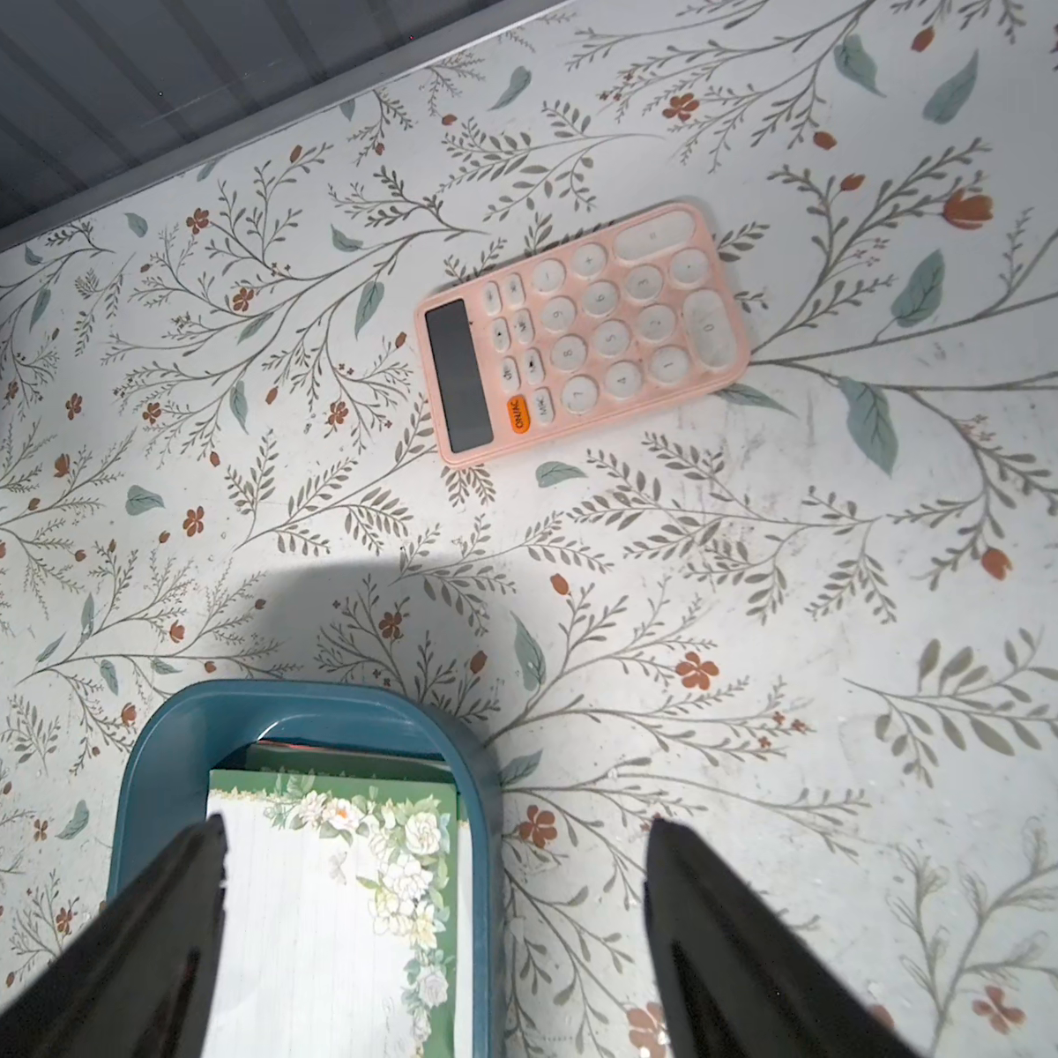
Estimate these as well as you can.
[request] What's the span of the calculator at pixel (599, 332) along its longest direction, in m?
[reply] about 0.14 meters
